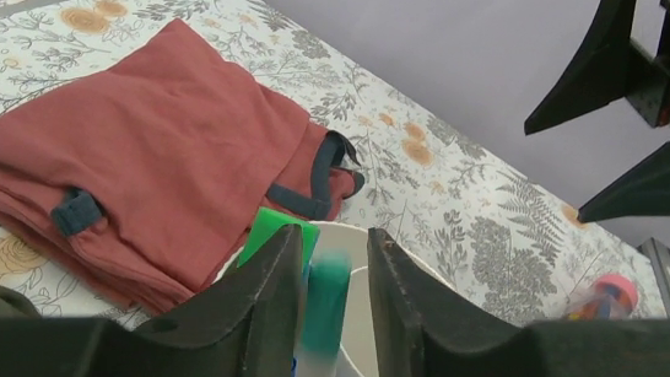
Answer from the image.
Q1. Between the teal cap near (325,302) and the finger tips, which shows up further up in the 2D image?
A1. the finger tips

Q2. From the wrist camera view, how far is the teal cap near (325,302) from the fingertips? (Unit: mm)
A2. 22 millimetres

